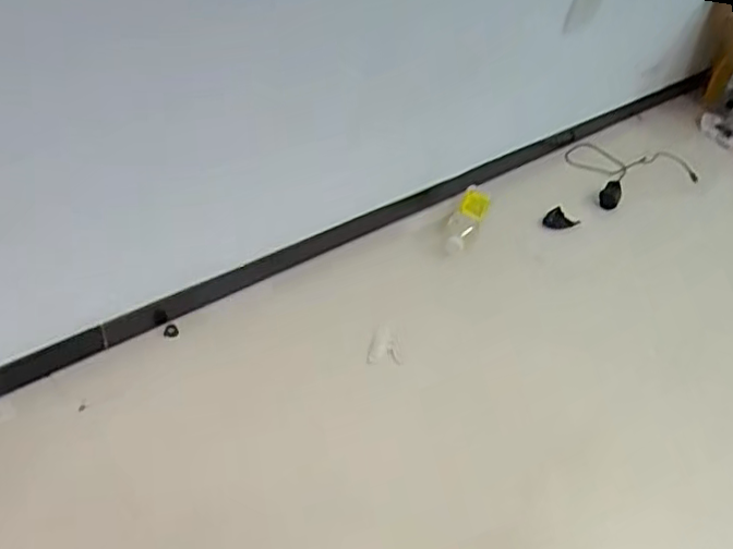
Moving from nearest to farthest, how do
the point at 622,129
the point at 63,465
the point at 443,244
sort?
the point at 63,465, the point at 443,244, the point at 622,129

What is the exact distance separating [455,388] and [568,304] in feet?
0.826

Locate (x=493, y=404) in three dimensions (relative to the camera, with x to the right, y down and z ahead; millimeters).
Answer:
(198, 203, 1077)

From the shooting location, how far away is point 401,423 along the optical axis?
1.039m

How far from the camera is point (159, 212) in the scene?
0.845 meters

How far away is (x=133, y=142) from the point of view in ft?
2.223

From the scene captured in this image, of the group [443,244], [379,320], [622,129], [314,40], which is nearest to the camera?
[314,40]

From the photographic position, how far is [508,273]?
1200 mm

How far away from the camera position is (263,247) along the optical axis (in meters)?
1.085

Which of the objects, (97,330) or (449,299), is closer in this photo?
(97,330)

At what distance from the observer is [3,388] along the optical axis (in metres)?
0.879

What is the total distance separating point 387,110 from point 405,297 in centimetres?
30.8

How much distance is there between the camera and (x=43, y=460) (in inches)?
35.30

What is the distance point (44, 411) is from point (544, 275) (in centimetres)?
81.8

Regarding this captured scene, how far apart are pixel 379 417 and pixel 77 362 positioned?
1.433ft

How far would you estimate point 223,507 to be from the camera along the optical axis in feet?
2.944

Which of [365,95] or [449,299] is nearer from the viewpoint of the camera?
[365,95]

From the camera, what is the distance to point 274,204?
1.005 meters

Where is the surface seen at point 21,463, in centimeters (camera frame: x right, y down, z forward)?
(-44.4, 24.4, 89.0)

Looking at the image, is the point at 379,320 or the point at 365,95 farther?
the point at 379,320

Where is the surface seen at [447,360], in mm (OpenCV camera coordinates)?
(130, 137, 1106)

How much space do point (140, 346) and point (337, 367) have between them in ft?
0.951

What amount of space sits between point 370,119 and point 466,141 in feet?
1.022
